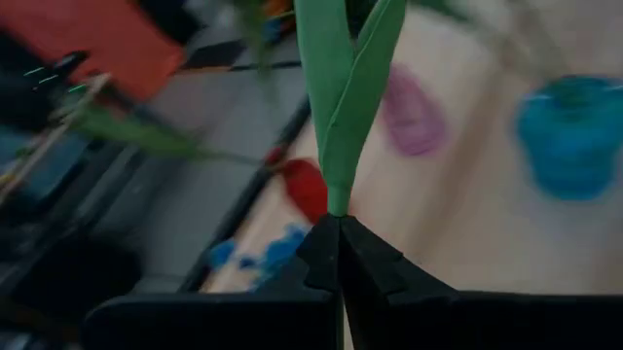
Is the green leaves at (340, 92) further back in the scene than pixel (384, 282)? yep
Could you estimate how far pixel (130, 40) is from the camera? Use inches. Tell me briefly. Pixel (130, 40) is at a depth of 135.9 inches.
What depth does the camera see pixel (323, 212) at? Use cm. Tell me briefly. The depth of pixel (323, 212) is 37.5 centimetres.
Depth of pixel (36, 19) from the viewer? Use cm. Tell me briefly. Looking through the camera, pixel (36, 19) is about 282.9 centimetres away.
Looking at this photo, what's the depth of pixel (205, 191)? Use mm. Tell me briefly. Along the camera's viewing axis, pixel (205, 191) is 2186 millimetres out.
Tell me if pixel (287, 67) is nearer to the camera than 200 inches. yep
